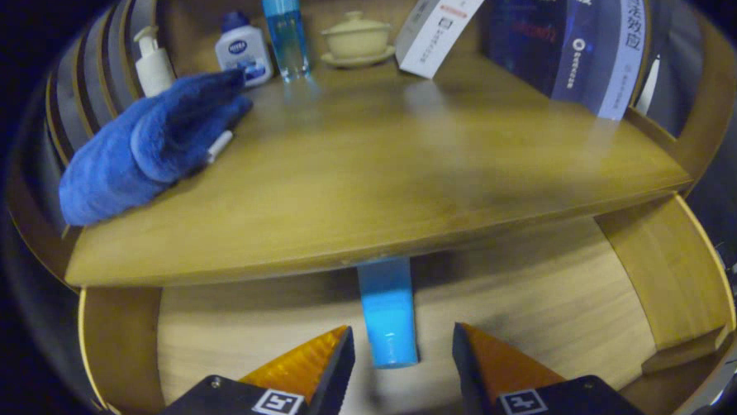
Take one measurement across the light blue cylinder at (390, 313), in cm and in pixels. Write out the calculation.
Actual size ≈ 3.5 cm
Edges: (363, 316), (414, 311)
Apparent size = √((414 − 363)² + (316 − 311)²) = 51 px
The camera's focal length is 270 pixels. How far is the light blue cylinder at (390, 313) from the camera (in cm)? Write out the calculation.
Depth = focal length × actual size ÷ apparent size = 270 × 3.5 ÷ 51 = 18.5 cm
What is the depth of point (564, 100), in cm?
19.1
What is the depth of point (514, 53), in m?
0.22
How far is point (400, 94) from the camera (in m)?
0.19
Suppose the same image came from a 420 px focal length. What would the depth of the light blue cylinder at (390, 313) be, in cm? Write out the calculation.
Depth = focal length × actual size ÷ apparent size = 420 × 3.5 ÷ 51 = 28.8 cm
